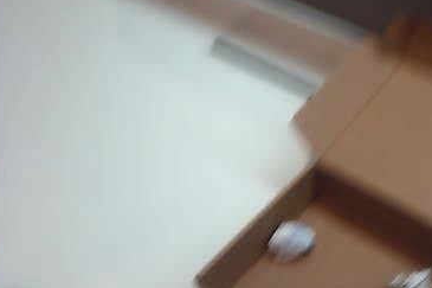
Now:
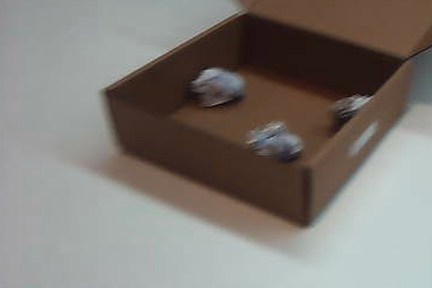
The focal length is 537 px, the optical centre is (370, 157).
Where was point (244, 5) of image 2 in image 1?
[316, 153]
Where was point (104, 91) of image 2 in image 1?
[196, 280]
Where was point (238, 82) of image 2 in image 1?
[309, 239]
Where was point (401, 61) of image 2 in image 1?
out of view
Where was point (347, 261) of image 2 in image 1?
out of view
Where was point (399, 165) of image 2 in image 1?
out of view
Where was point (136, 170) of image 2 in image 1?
out of view
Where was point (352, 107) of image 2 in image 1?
out of view
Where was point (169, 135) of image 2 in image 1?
out of view
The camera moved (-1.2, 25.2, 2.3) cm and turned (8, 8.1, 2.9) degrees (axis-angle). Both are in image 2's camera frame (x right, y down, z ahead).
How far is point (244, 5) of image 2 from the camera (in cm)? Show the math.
Same point in image 1: (316, 153)
Lens distortion: small
Without the rotation = (316, 153) rotated by (-8, -8.1, -2.9) degrees = (239, 234)
Disparity in y = 234 - 5 = 229 px
Pixels from centre = 234 - 157 = 77 px
Depth = (focal length * move down - pixels from centre * move ahead) / disparity = (537 * 25.2 - 77 * 2.3) / 229 = (13532.4 - 177.1) / 229 = 13355.3 / 229 = 58.3 cm
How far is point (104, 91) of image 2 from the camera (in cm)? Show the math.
Same point in image 1: (196, 280)
Lens distortion: small
Without the rotation = (196, 280) rotated by (-8, -8.1, -2.9) degrees = (106, 384)
Disparity in y = 384 - 91 = 293 px
Pixels from centre = 384 - 157 = 227 px
Depth = (focal length * move down - pixels from centre * move ahead) / disparity = (537 * 25.2 - 227 * 2.3) / 293 = (13532.4 - 522.1) / 293 = 13010.3 / 293 = 44.4 cm
